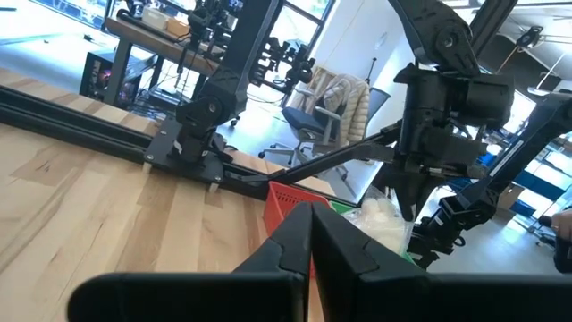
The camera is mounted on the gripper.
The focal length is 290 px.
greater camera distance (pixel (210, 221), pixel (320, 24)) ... pixel (320, 24)
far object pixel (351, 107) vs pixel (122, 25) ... pixel (351, 107)
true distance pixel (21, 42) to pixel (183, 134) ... 3.31 metres
